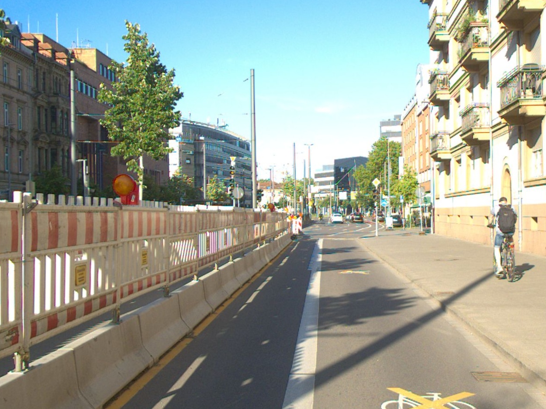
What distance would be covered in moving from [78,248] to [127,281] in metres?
1.57

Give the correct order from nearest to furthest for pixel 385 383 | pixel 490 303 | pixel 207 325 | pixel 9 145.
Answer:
pixel 385 383
pixel 207 325
pixel 490 303
pixel 9 145

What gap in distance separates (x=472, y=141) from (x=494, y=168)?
317 centimetres

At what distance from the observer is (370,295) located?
46.6 feet

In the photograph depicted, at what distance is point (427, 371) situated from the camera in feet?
24.4

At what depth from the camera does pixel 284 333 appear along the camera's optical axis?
32.2ft

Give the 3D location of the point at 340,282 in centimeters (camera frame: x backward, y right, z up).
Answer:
(-1678, 152, -168)

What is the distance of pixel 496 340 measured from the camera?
29.2 feet

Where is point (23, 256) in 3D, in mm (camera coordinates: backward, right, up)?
(-4912, -1573, -317)

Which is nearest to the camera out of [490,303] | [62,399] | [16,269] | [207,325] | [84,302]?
[16,269]

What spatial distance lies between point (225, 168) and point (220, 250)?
31305 millimetres

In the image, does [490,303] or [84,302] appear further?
[490,303]

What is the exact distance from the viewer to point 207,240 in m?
12.4

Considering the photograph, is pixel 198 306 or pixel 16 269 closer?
pixel 16 269

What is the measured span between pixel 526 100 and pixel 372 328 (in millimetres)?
14831

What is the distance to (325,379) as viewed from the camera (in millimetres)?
7124

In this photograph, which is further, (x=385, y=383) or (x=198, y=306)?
(x=198, y=306)

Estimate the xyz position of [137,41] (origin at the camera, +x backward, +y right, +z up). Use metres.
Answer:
(-19.95, -3.48, 4.04)

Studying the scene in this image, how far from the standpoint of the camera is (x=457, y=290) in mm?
14208

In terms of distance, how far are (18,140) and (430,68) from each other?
144ft

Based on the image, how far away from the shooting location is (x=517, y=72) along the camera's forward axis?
75.6ft

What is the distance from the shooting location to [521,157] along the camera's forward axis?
2566cm

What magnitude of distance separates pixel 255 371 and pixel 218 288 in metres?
5.52
